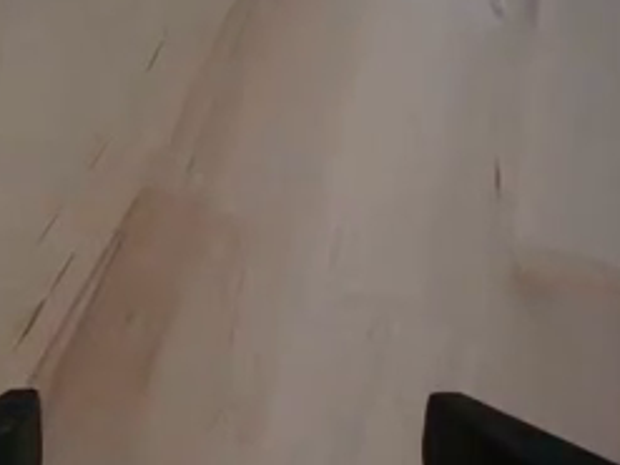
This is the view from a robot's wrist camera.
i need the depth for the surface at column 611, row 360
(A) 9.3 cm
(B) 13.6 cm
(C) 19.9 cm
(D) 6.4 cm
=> C
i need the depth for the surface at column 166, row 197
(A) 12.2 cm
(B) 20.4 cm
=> B
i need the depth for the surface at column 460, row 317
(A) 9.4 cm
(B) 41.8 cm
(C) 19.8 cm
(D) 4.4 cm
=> C
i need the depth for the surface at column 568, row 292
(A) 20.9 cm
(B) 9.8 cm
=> A
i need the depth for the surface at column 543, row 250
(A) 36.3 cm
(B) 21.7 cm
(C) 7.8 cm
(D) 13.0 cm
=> B
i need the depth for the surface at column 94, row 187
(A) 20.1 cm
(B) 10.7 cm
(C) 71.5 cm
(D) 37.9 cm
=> A
